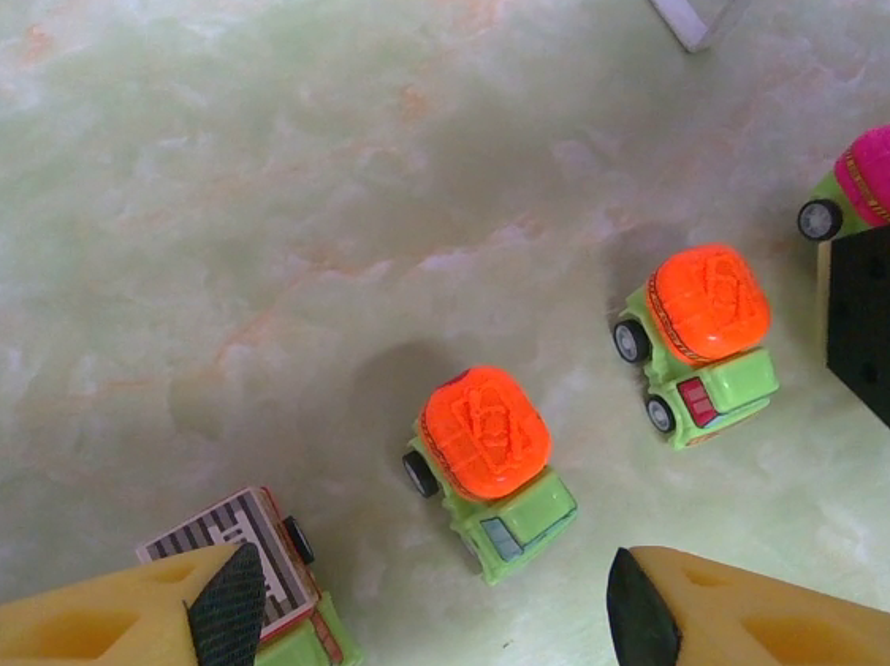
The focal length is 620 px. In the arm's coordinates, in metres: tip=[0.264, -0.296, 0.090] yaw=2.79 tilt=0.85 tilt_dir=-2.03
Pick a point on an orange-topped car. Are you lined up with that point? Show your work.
Orange-topped car: pixel (482, 445)
Going straight down, the gripper lands at: (405, 546)
Error right in the image ~ 0.015 m
Error up in the image ~ 0.021 m
Image right, in the arm's axes = (cos(yaw), sin(yaw)) = (cos(2.79), sin(2.79)) = (-0.939, 0.344)
Image up, in the arm's axes = (-sin(yaw), cos(yaw)) = (-0.344, -0.939)
Move = error right * image right + error up * image up = 0.015 * (-0.939, 0.344) + 0.021 * (-0.344, -0.939) = (-0.021, -0.015) m
Target = tip + move = (0.264, -0.296) + (-0.021, -0.015) = (0.243, -0.311) m
Length of the move = sqrt((-0.021)**2 + (-0.015)**2) = 0.026 m
Lined up (within 0.02 m)? 0.026 >= 0.02, so no
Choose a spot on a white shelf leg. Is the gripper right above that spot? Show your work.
White shelf leg: pixel (696, 35)
Going straight down, the gripper lands at: (405, 546)
Error right in the image ~ 0.101 m
Error up in the image ~ 0.178 m
Image right, in the arm's axes = (cos(yaw), sin(yaw)) = (cos(2.79), sin(2.79)) = (-0.939, 0.344)
Image up, in the arm's axes = (-sin(yaw), cos(yaw)) = (-0.344, -0.939)
Move = error right * image right + error up * image up = 0.101 * (-0.939, 0.344) + 0.178 * (-0.344, -0.939) = (-0.156, -0.132) m
Target = tip + move = (0.264, -0.296) + (-0.156, -0.132) = (0.108, -0.428) m
Length of the move = sqrt((-0.156)**2 + (-0.132)**2) = 0.204 m
Lined up (within 0.02 m)? 0.204 >= 0.02, so no
